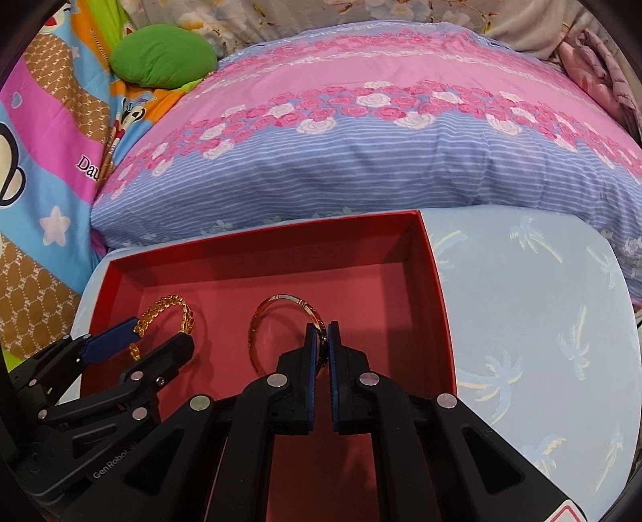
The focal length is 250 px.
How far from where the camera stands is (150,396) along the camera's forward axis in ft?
0.267

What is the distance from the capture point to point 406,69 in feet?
0.872

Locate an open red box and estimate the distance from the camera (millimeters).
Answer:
(261, 261), 157 millimeters

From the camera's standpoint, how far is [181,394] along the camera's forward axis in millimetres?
142

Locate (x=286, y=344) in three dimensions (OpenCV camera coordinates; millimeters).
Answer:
(-22, 45, 147)

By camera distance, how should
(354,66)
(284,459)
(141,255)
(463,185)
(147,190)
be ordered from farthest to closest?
(354,66), (147,190), (463,185), (141,255), (284,459)

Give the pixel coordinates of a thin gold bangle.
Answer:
(280, 299)

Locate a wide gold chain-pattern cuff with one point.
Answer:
(168, 302)

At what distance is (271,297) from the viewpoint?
0.528 feet

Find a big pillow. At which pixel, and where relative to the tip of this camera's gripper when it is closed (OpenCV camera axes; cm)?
(361, 133), offset (3.2, -15.3, 5.9)

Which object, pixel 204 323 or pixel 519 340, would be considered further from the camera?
pixel 204 323

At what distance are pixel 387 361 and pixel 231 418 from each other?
0.093 m

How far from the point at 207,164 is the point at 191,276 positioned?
0.393ft

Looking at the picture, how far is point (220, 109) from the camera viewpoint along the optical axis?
0.297 metres

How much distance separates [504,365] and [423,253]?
0.281 ft

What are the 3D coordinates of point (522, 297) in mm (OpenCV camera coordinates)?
(132, 18, 124)

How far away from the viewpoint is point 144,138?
14.03 inches

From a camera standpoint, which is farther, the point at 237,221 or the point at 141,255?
the point at 237,221

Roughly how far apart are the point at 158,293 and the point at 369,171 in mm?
212

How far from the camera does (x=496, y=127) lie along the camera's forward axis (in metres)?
0.167

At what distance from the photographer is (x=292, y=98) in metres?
0.258
